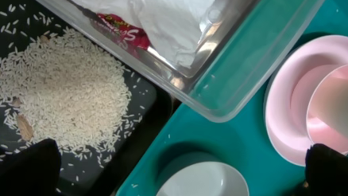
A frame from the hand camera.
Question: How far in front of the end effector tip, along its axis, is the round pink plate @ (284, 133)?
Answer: 21.1 centimetres.

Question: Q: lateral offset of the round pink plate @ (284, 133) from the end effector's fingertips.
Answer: Right: 14.2 centimetres.

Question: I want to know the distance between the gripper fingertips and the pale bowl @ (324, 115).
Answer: 28.2 centimetres.

